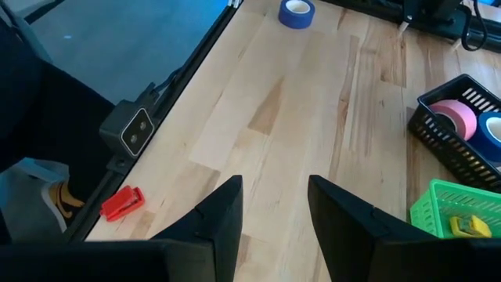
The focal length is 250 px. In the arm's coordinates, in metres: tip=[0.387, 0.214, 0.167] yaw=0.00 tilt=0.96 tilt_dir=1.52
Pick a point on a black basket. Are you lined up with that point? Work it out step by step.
Black basket: at (463, 160)
Spot straight below the gripper: (253, 257)
Gap right in the picture ≈ 0.257 m
Gap up in the picture ≈ 0.109 m
Picture right, in the arm's axes = (cos(yaw), sin(yaw)) = (cos(0.00), sin(0.00)) = (1.000, 0.000)
Picture up, in the arm's axes = (-sin(yaw), cos(yaw)) = (0.000, 1.000)
Move = gap right * picture right + gap up * picture up = 0.257 * (1.000, 0.000) + 0.109 * (0.000, 1.000) = (0.257, 0.109) m
New position = tip + move = (0.387, 0.214) + (0.257, 0.109) = (0.644, 0.323) m
Distance to move = sqrt(0.257^2 + 0.109^2) = 0.279 m
Lined up (within 0.02 m)? 0.279 >= 0.02, so no
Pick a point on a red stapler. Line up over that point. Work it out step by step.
Red stapler: at (126, 200)
Spot straight below the gripper: (253, 257)
Gap right in the picture ≈ -0.126 m
Gap up in the picture ≈ 0.043 m
Picture right, in the arm's axes = (cos(yaw), sin(yaw)) = (cos(0.00), sin(0.00)) = (1.000, 0.000)
Picture up, in the arm's axes = (-sin(yaw), cos(yaw)) = (0.000, 1.000)
Move = gap right * picture right + gap up * picture up = -0.126 * (1.000, 0.000) + 0.043 * (0.000, 1.000) = (-0.126, 0.043) m
New position = tip + move = (0.387, 0.214) + (-0.126, 0.043) = (0.261, 0.257) m
Distance to move = sqrt((-0.126)^2 + 0.043^2) = 0.133 m
Already lined up (within 0.02 m)? 0.133 >= 0.02, so no
